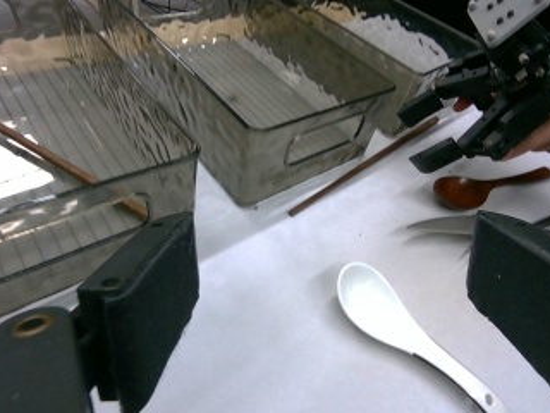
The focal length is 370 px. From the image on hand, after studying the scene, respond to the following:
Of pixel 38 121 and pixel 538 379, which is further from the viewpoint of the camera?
pixel 38 121

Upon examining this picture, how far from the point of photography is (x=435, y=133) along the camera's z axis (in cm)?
41.6

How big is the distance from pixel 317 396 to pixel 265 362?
0.116 ft

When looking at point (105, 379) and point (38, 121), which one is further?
point (38, 121)

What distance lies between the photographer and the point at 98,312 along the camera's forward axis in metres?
0.065

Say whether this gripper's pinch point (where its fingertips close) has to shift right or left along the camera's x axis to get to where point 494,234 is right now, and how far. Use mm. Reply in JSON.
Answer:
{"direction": "right", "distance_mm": 33}

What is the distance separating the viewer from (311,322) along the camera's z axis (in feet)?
0.790

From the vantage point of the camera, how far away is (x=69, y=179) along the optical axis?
0.926ft

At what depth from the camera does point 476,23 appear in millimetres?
264

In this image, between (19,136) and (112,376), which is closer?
(112,376)

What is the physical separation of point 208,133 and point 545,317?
0.825ft

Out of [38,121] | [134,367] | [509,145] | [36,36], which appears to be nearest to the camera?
[134,367]

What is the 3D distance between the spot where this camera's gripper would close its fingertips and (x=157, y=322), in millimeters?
57

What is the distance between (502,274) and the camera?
8.1 centimetres

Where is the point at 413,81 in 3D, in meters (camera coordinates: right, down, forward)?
(0.132, -0.119, 0.345)

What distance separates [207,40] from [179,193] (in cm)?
29.9

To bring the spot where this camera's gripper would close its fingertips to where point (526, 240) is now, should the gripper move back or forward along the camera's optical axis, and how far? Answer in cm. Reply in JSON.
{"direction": "back", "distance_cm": 3.7}

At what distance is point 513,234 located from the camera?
0.256 ft

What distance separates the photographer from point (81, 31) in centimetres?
31.5

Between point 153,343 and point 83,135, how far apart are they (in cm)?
28.9

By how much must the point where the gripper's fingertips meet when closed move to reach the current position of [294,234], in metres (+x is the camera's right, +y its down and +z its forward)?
(-0.003, 0.014, 0.174)

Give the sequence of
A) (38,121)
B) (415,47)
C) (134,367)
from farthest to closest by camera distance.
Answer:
1. (415,47)
2. (38,121)
3. (134,367)

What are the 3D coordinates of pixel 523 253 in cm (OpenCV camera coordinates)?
(5.2, 1.0, 7.5)

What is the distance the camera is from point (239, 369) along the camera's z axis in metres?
0.215

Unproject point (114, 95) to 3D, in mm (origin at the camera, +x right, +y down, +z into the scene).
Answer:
(-128, -89, 309)

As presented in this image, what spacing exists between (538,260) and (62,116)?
357 mm

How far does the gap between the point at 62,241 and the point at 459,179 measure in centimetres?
32.1
